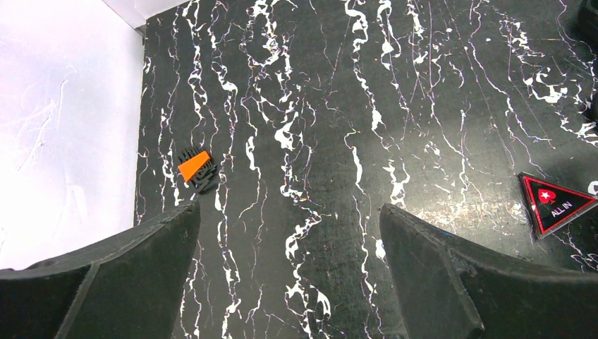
distance from fingertips to the dark triangular marker	30.2 cm
